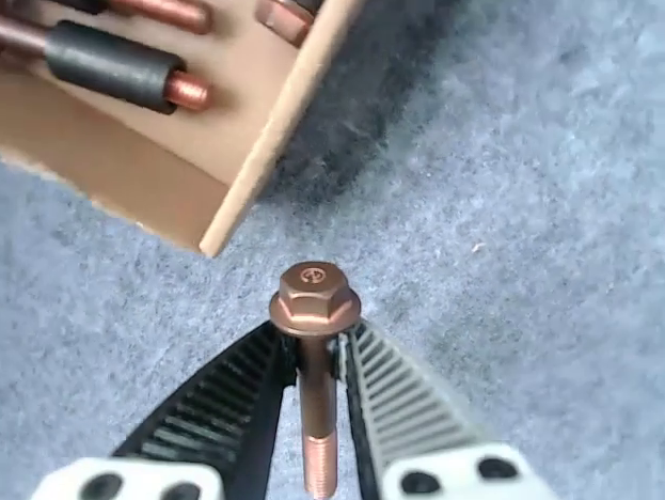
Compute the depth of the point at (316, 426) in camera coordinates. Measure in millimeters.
132 mm.

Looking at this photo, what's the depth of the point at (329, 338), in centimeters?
11.3 cm.

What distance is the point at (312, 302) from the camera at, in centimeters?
11.0 cm.

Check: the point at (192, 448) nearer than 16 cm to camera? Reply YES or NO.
YES.

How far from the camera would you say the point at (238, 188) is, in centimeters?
11.1 cm.

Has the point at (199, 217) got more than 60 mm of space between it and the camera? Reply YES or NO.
YES.

